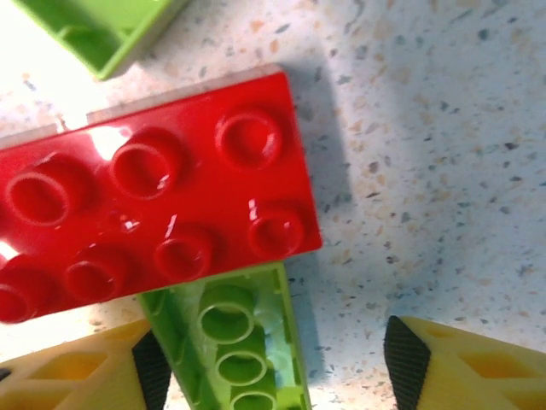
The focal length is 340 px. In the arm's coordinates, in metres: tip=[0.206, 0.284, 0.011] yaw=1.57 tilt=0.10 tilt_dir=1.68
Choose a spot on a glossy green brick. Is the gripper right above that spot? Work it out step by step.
Glossy green brick: pixel (224, 328)
Where the gripper would land: (279, 332)
Offset right in the picture ≈ -0.014 m
Offset up in the picture ≈ 0.011 m
Picture right, in the arm's axes = (cos(yaw), sin(yaw)) = (cos(1.57), sin(1.57)) = (0.001, 1.000)
Picture up, in the arm's axes = (-sin(yaw), cos(yaw)) = (-1.000, 0.001)
Move = offset right · picture right + offset up · picture up = -0.014 · (0.001, 1.000) + 0.011 · (-1.000, 0.001) = (-0.011, -0.014) m
Goal = tip + move = (0.206, 0.284) + (-0.011, -0.014) = (0.195, 0.270) m
Distance to move = √((-0.011)² + (-0.014)²) = 0.018 m
Lined up (within 0.02 m)? 0.018 < 0.02, so yes
